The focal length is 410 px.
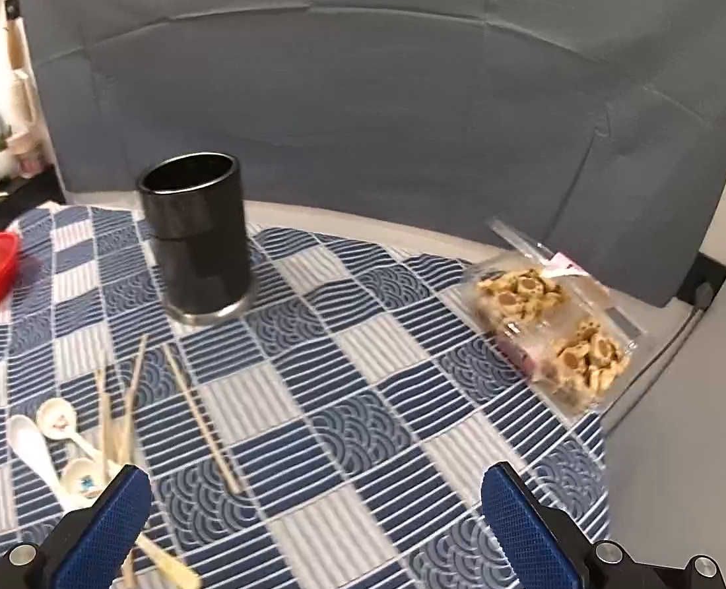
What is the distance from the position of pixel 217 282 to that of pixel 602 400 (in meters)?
0.412

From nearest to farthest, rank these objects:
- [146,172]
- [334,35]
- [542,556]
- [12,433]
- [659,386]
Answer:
[542,556] → [12,433] → [146,172] → [334,35] → [659,386]

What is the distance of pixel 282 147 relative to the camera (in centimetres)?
55.0

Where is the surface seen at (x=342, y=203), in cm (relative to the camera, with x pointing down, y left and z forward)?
(-13.4, 2.7, 58.9)

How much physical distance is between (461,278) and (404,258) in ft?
0.260

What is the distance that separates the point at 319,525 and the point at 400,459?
0.089m

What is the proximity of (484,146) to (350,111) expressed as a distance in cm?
17.5

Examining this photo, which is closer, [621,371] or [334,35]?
[621,371]

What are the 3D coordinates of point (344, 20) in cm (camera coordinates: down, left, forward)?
(-33.7, 1.1, 41.5)

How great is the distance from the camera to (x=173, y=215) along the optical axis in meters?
0.336

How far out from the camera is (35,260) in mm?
494

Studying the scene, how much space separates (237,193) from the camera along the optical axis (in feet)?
1.220

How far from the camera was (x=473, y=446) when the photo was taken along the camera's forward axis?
337mm

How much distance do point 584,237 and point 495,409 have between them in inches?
11.93

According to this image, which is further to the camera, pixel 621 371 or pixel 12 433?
pixel 621 371

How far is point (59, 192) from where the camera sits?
0.683 m

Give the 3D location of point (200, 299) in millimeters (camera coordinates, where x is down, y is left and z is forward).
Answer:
(2, 169, 403)

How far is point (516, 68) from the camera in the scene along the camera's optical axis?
40.5 cm

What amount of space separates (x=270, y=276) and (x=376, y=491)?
0.291m

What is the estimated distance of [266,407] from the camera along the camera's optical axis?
34.8 cm

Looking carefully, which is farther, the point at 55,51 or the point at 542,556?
the point at 55,51

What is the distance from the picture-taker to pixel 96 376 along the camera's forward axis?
347mm

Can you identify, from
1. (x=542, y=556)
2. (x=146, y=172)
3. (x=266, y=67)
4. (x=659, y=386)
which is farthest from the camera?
(x=659, y=386)
